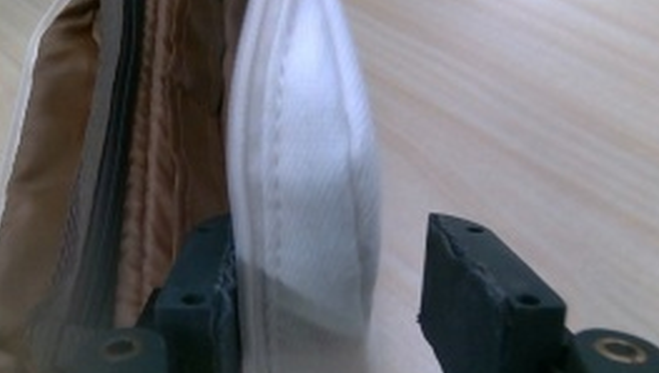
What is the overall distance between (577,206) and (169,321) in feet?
0.511

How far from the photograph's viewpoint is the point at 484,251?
0.286ft

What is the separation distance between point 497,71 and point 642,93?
5.2 cm

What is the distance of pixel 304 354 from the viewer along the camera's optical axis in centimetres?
9.9

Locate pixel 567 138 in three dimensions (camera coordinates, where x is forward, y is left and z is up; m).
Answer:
(0.204, -0.085, 0.017)

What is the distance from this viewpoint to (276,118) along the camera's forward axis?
0.297ft

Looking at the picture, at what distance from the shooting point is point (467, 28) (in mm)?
245

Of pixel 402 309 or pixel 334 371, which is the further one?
pixel 402 309

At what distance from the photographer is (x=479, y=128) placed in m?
0.211

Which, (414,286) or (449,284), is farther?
(414,286)

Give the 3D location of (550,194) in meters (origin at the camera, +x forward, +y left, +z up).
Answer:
(0.191, -0.074, -0.003)

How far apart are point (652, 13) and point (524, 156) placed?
0.091 m

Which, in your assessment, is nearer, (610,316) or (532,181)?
(610,316)

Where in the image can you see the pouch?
(196, 176)

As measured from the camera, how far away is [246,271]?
0.090m

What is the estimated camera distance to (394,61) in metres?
0.238

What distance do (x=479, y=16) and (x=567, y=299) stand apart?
0.441ft

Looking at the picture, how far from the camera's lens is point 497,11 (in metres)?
0.249
